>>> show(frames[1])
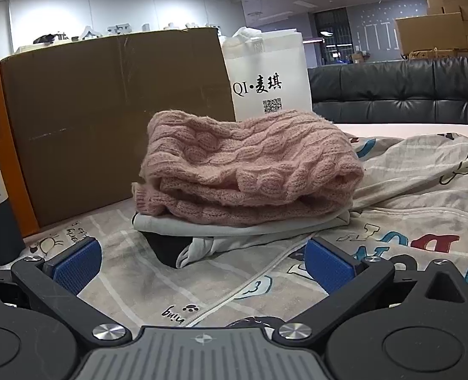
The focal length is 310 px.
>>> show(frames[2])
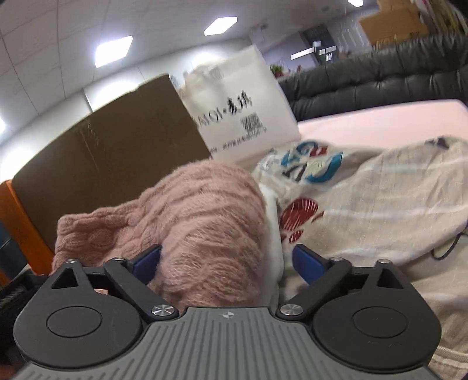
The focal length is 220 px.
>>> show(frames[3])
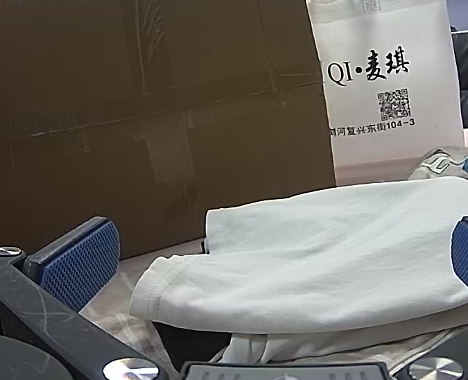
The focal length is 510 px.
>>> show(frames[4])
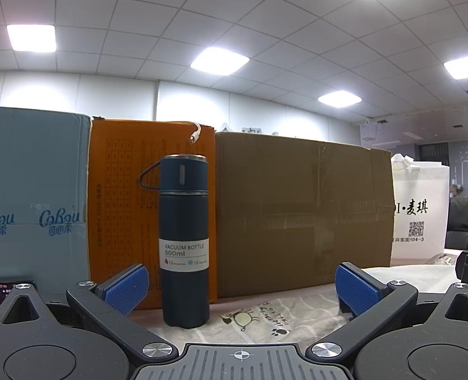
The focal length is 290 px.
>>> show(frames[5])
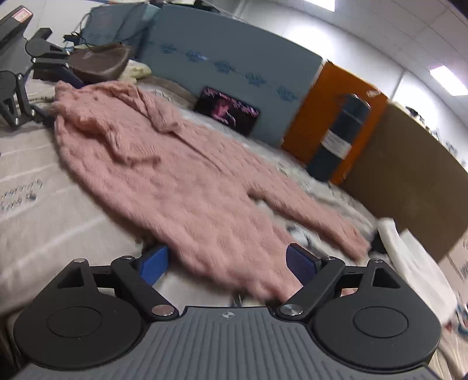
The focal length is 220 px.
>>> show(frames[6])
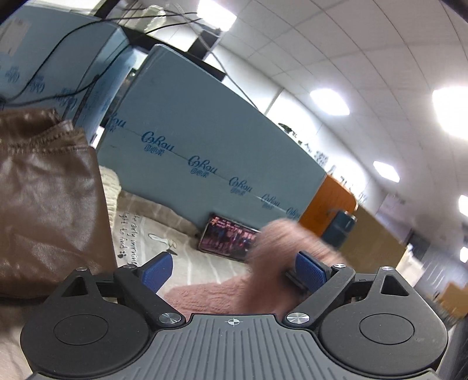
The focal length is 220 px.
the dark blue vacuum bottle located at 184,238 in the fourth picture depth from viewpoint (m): 0.343
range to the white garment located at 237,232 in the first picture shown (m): 0.289
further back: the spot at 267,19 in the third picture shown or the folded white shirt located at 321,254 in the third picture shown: spot at 267,19 in the third picture shown
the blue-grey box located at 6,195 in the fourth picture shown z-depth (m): 0.254
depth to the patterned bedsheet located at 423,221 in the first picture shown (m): 0.256
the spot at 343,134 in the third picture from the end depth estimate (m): 5.554
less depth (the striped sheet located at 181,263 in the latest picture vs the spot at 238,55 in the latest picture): striped sheet located at 181,263 in the latest picture
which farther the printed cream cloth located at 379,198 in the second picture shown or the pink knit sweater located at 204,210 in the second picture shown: printed cream cloth
